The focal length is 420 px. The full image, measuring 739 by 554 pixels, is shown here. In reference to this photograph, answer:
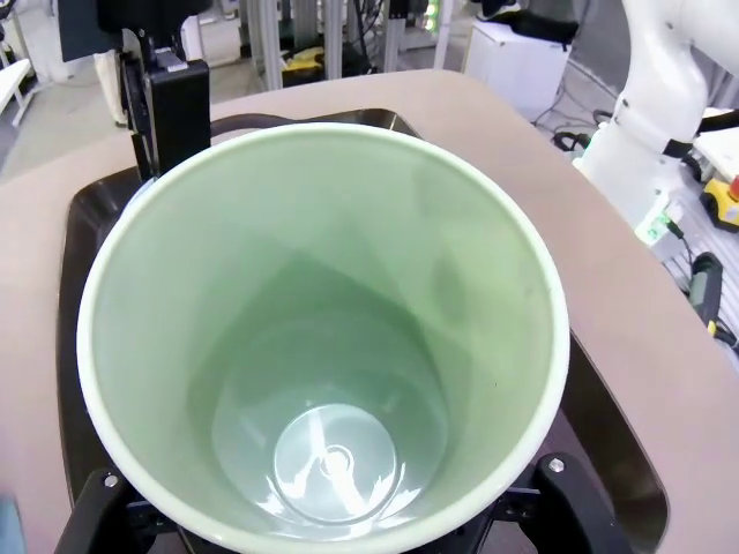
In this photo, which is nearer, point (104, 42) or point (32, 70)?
point (104, 42)

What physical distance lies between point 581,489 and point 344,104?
1.343 ft

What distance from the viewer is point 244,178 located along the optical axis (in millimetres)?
108

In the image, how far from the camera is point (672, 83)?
33.7 cm

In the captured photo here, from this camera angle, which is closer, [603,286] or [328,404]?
[328,404]

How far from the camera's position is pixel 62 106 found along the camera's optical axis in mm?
2102

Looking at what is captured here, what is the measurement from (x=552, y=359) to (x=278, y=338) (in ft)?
0.317

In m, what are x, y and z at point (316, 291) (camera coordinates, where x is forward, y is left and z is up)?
(0.138, 0.015, -0.002)

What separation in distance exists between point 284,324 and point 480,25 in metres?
2.020

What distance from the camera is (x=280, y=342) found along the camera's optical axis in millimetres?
146

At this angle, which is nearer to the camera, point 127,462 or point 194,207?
point 127,462

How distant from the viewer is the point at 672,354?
24.9cm

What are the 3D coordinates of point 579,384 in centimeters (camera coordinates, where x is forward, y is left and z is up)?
(21.6, -12.6, -5.7)

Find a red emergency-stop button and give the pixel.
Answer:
[722,202]

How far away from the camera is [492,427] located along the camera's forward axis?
9.6 cm

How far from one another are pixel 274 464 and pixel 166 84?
6.59 inches

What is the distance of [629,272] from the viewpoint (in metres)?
0.293

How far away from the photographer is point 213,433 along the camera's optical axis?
126 millimetres
